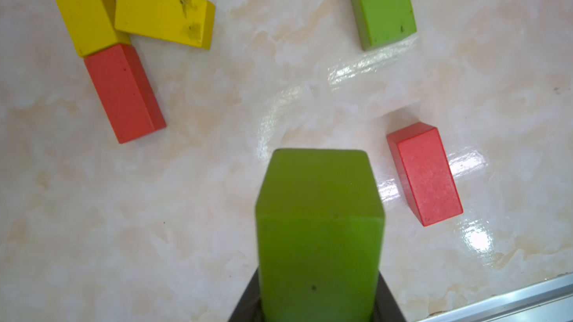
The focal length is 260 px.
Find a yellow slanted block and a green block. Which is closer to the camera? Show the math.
Yellow slanted block: at (159, 14), depth ~ 17.5 cm
Green block: at (319, 208), depth ~ 6.2 cm
Depths: 6.2 < 17.5
Closer to the camera: green block
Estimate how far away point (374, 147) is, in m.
0.199
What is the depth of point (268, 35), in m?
0.190
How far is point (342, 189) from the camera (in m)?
0.068
